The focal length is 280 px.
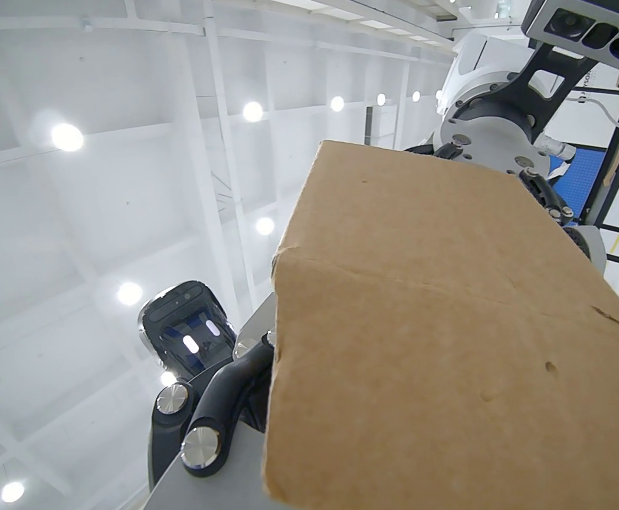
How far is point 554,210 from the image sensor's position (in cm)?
14.1

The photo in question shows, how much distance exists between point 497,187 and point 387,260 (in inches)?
2.37

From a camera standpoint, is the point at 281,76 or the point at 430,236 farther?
the point at 281,76

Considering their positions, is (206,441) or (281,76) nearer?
(206,441)

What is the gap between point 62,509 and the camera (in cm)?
368.7

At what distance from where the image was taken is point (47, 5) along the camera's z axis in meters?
2.631

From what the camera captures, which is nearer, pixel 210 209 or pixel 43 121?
pixel 43 121

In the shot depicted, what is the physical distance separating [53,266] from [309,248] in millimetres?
4441

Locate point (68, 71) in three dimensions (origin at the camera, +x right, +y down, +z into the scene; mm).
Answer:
(-2597, -1972, 2919)

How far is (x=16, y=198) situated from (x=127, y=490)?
4.505 m

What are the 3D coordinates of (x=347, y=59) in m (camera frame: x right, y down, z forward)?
(0.585, -3.384, 4.823)

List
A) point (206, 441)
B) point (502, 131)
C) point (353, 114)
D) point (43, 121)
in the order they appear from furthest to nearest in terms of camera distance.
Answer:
point (353, 114), point (43, 121), point (502, 131), point (206, 441)

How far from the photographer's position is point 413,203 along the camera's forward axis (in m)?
0.074

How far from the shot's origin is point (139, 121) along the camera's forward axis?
11.262 feet

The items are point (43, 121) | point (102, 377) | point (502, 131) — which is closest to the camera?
point (502, 131)

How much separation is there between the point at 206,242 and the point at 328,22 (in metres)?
3.867

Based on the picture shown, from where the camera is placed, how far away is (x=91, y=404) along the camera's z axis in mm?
3715

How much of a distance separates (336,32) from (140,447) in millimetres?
7269

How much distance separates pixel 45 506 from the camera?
3545 millimetres

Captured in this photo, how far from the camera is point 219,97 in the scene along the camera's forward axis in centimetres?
375.0

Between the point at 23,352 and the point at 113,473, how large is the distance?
7.655ft

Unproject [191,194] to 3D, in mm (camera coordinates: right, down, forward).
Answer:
(-1694, -816, 3937)

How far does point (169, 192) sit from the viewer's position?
150.57 inches
